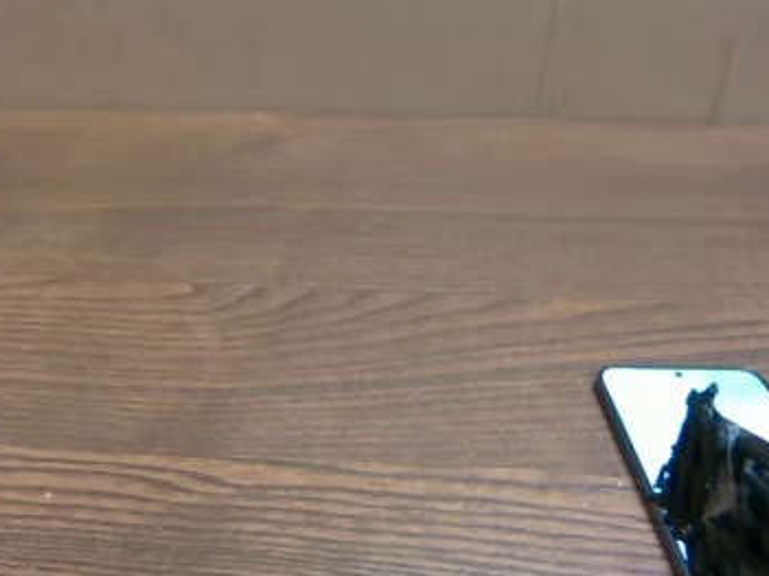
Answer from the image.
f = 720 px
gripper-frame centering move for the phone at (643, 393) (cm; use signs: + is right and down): (16, 15)
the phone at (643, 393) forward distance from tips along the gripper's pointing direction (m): 0.18
